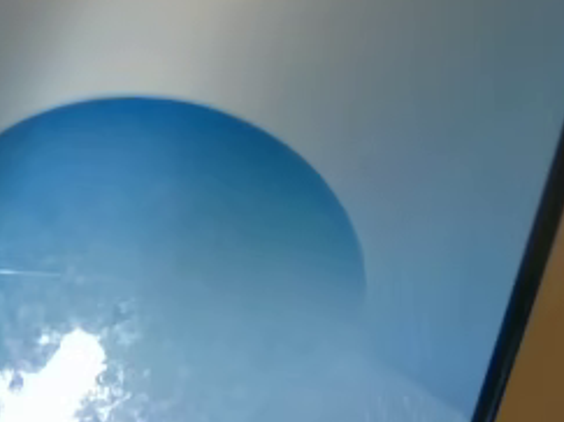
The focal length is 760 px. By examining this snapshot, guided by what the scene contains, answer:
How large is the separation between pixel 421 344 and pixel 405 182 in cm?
1.8

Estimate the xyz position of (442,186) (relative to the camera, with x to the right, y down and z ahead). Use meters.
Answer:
(0.014, -0.002, 0.075)

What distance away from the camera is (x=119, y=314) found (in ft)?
0.242

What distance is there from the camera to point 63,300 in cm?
7.2

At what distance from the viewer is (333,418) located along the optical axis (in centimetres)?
8.2

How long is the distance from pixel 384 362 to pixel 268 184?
0.91 inches

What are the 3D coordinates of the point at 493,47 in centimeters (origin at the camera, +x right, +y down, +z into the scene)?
(1.8, -1.4, 7.0)

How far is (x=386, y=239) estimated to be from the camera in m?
0.076

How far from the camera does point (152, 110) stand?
0.222 feet

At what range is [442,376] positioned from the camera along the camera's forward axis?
0.268ft

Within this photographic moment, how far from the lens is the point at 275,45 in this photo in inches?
2.65

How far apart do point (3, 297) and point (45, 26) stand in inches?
1.05

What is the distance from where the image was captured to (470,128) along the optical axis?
73 millimetres

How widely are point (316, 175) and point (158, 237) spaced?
0.052 feet

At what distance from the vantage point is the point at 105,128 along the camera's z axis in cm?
6.8

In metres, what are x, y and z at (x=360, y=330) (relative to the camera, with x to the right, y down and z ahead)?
(0.008, 0.012, 0.079)

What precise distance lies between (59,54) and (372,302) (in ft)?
0.127

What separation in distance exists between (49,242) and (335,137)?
0.028 m

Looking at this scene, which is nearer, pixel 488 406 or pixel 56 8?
pixel 56 8
